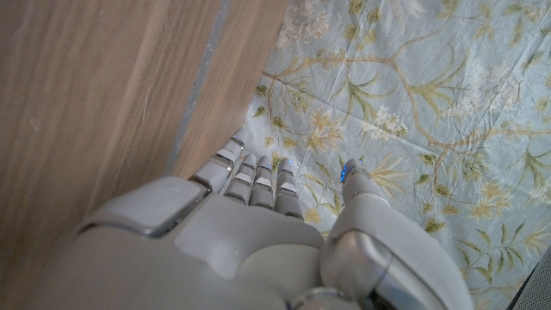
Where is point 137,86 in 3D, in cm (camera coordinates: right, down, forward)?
(-11.1, -5.4, 15.0)

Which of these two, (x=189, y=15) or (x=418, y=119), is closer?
(x=189, y=15)

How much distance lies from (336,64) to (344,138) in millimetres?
161

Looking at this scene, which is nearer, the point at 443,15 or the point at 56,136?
the point at 56,136

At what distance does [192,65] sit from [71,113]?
11.7 cm

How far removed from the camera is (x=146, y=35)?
0.463 ft

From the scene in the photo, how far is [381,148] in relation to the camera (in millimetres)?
467

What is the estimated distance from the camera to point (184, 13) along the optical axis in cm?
16.6

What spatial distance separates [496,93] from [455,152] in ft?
0.439

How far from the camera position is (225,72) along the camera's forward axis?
28.2cm

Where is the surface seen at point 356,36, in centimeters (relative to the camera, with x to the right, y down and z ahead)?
(17.4, -25.9, 42.9)

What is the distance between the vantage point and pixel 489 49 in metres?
0.394

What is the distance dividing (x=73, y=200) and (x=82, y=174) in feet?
0.061

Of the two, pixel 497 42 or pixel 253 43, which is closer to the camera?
pixel 253 43

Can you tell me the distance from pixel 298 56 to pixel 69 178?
445mm

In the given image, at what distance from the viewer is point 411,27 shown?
40.8 centimetres

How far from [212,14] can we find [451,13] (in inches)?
19.01

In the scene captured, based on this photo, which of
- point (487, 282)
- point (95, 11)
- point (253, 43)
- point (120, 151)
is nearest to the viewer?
point (95, 11)

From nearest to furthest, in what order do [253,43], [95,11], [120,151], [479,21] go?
[95,11] < [120,151] < [253,43] < [479,21]

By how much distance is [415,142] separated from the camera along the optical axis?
0.453 m

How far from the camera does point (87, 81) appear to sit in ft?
0.380

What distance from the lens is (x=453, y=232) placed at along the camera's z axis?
49.3cm

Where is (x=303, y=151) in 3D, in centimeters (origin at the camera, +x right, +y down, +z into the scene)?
(6.2, -2.5, 49.2)
